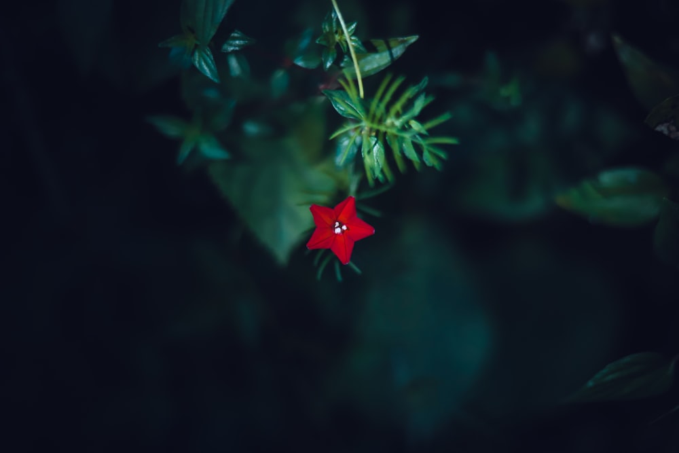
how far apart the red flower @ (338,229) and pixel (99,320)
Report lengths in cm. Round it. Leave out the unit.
19
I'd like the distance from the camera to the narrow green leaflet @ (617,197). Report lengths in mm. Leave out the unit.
242
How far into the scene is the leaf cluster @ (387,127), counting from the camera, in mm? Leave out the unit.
193
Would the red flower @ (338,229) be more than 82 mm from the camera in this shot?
Yes
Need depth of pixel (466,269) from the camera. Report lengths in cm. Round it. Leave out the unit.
35
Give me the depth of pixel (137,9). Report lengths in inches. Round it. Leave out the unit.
10
